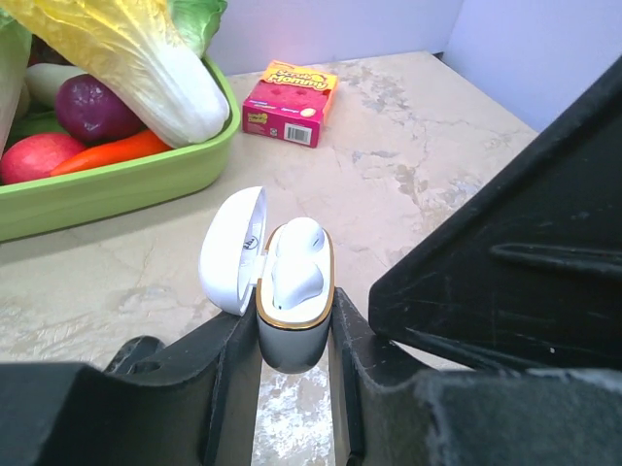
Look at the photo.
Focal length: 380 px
Estimate depth: the white charging case. Roughly is fine. -> It's roughly 10 centimeters from the lens.
Please give distance of the white charging case at pixel (236, 264) from the earbud at pixel (296, 276). Roughly is fine. -> Around 2 centimeters, point to point.
From this vantage point, how far off is the earbud at pixel (296, 276)? Roughly is fine. -> Depth: 11 centimeters.
Can the hand, opened 3.2 centimeters, get around the earbud at pixel (296, 276)? Return a boolean. -> true
